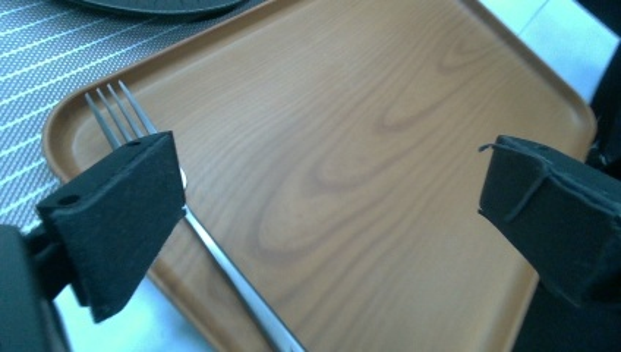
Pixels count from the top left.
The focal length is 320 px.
nearer the camera, the point at (245, 46) or the point at (388, 60) ... The point at (245, 46)
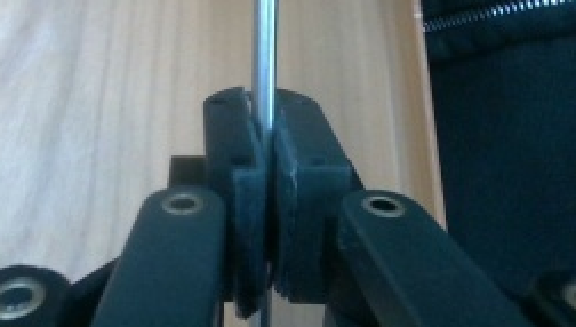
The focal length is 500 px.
nearer the camera, the point at (328, 40) or the point at (300, 245) ... The point at (300, 245)
